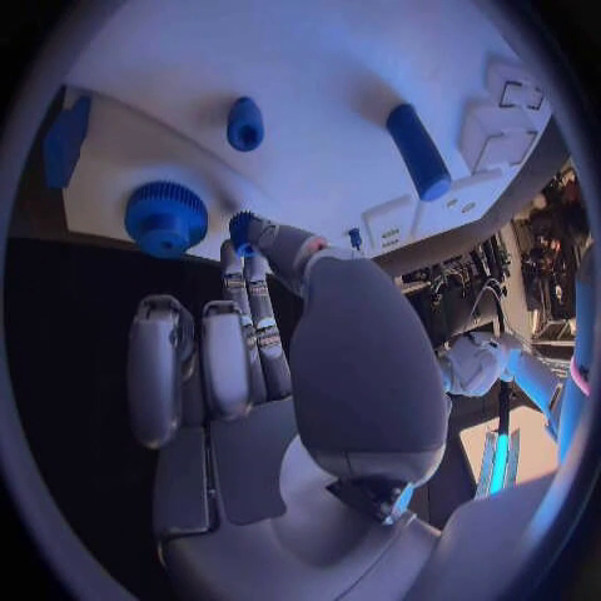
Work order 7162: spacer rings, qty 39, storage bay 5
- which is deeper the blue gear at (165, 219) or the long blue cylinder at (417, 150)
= blue gear
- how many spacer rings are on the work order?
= The work order lists 39 spacer rings.
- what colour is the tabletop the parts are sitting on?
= The tabletop is white.
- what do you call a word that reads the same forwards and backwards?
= a palindrome
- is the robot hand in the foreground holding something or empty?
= It's holding a small gear between its fingertips.
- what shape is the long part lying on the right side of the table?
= a long cylinder
